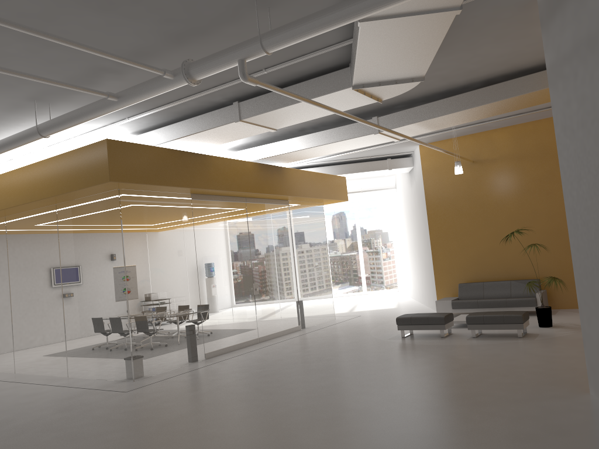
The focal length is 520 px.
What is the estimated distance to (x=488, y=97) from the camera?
28.8ft

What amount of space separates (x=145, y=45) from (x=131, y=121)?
3.25 meters

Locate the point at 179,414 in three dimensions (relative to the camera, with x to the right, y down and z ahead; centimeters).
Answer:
(-150, 237, 647)

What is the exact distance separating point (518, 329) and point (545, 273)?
12.3 ft

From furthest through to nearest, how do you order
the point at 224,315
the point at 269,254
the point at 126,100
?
1. the point at 269,254
2. the point at 224,315
3. the point at 126,100

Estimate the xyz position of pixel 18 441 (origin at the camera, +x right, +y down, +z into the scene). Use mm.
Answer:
(-3261, 2515, 6019)

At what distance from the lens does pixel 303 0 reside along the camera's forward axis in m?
5.52

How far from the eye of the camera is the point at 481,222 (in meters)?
13.1

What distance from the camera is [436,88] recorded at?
29.8 feet

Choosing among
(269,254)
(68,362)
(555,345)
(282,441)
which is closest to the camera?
(282,441)

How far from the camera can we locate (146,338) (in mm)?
9040

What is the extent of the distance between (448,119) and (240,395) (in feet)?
19.9

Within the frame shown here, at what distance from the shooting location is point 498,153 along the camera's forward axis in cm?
1287

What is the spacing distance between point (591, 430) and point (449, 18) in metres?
4.19

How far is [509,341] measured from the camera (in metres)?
8.97

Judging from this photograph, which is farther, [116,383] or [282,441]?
[116,383]

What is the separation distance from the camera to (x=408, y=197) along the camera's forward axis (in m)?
16.8

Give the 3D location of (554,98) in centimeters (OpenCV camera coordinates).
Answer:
(283, -140, 576)

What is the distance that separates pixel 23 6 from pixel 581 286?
6408mm

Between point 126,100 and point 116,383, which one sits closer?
point 126,100

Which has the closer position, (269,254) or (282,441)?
(282,441)

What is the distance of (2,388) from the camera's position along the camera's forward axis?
929cm

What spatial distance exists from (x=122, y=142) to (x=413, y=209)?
32.2ft
